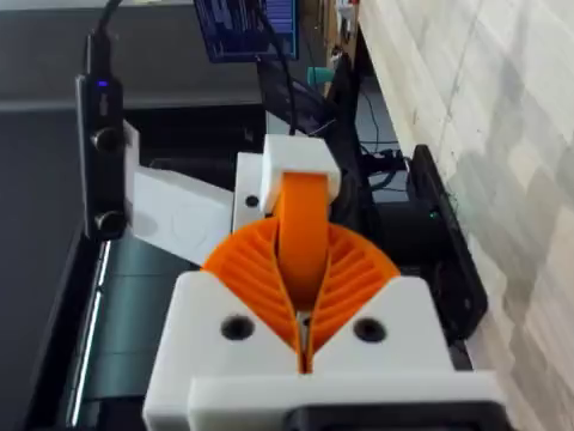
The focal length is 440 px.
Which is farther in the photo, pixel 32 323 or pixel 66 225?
pixel 66 225

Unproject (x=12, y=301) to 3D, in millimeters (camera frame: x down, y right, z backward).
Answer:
(522, -1674, -2687)

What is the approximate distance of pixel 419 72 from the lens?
1.655ft

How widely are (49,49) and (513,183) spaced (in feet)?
14.220

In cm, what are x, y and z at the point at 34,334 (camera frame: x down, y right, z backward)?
(69.2, -146.9, -256.0)

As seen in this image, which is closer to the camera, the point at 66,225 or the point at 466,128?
the point at 466,128

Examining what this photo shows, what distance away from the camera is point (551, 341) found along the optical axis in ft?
0.878

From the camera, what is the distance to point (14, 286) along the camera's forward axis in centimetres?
275.6

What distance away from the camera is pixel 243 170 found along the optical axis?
0.263 metres

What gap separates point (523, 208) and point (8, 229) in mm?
3441

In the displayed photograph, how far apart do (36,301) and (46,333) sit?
0.248 metres

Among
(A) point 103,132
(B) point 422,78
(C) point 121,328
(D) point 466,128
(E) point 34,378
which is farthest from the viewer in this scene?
(C) point 121,328

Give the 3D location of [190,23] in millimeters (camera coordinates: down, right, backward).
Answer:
(-1764, -882, -3993)

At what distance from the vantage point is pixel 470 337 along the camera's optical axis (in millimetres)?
387

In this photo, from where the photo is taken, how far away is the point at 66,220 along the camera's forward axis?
312.2cm

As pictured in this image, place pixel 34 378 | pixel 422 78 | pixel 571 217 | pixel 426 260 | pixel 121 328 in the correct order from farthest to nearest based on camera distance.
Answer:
1. pixel 121 328
2. pixel 34 378
3. pixel 422 78
4. pixel 426 260
5. pixel 571 217

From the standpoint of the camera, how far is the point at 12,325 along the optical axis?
2.589 metres

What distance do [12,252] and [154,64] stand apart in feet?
6.727

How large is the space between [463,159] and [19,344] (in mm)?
2824

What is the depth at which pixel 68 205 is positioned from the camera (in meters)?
3.215

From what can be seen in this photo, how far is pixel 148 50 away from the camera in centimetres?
398.3

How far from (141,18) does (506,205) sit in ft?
14.146

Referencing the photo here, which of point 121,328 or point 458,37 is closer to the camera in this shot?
point 458,37
